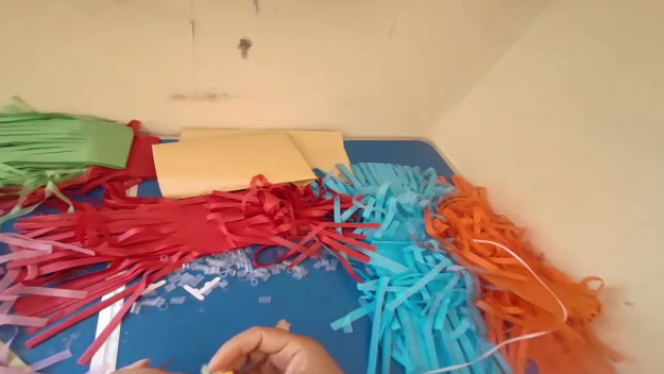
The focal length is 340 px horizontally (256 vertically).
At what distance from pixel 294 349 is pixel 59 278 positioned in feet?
0.980

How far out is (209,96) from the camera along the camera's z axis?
0.533 metres

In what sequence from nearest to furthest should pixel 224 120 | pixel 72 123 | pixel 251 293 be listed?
pixel 251 293 < pixel 72 123 < pixel 224 120

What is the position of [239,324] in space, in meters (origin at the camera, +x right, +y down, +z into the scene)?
(-0.106, 0.209, 0.379)

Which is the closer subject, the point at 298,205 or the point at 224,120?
the point at 298,205

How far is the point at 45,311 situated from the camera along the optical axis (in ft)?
1.107

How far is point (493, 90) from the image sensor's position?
60.5cm

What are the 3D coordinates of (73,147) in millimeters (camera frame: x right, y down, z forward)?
(-371, -76, 466)

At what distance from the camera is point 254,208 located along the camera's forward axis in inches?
18.71

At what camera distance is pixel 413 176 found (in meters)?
0.636

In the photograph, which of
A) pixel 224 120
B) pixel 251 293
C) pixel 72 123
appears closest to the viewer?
pixel 251 293

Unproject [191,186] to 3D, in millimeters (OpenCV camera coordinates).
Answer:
(-211, -1, 493)

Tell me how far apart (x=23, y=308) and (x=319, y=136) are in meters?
0.528

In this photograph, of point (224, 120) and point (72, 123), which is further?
point (224, 120)

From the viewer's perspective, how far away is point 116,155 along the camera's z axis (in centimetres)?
49.0

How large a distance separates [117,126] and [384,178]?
0.467 meters

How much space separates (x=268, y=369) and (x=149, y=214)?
0.307 metres

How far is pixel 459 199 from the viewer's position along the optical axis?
1.950 ft

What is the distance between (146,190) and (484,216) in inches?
21.09

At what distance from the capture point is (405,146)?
75.5 cm

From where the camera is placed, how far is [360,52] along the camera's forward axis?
0.527 m

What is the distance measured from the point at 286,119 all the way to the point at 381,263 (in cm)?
37.9
